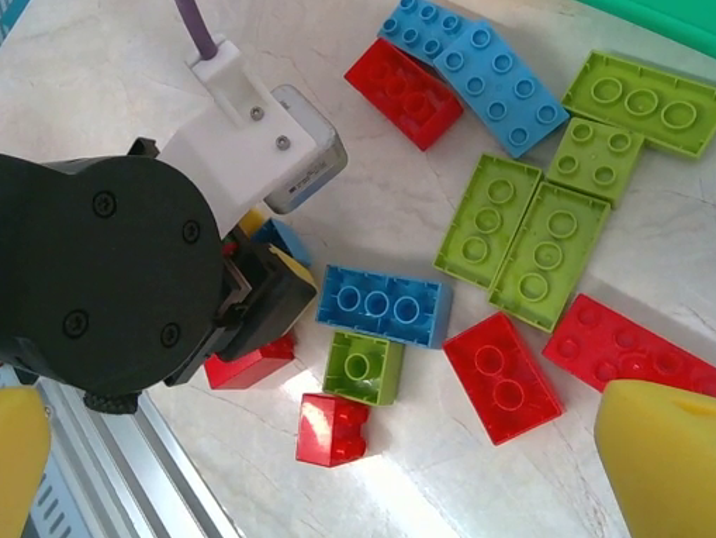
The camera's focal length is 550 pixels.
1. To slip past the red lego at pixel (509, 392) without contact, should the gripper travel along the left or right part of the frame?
left
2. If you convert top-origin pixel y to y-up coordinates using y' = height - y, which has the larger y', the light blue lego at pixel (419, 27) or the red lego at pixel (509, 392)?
the light blue lego
